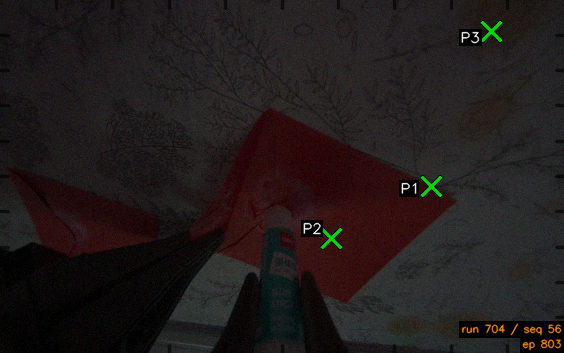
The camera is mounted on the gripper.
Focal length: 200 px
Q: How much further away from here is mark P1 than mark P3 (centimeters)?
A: about 3.2 centimeters
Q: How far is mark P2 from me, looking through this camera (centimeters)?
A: about 12.5 centimeters
